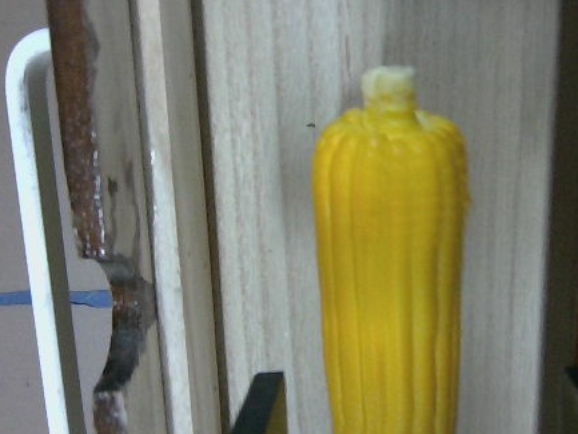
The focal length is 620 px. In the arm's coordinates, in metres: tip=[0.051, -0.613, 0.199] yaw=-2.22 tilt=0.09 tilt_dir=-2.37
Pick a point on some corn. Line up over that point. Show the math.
Corn: pixel (390, 159)
Spot straight below the gripper: (397, 327)
Offset right in the image ≈ -0.002 m
Offset up in the image ≈ 0.057 m
Image right, in the arm's axes = (cos(yaw), sin(yaw)) = (cos(-2.22), sin(-2.22)) = (-0.605, -0.797)
Image up, in the arm's axes = (-sin(yaw), cos(yaw)) = (0.797, -0.605)
Move = offset right × image right + offset up × image up = -0.002 × (-0.605, -0.797) + 0.057 × (0.797, -0.605) = (0.047, -0.033) m
Target = tip + move = (0.051, -0.613) + (0.047, -0.033) = (0.098, -0.646) m
Length of the move = √(0.047² + (-0.033)²) = 0.057 m
Lined up before the move (within 0.02 m)? 0.057 ≥ 0.02, so no
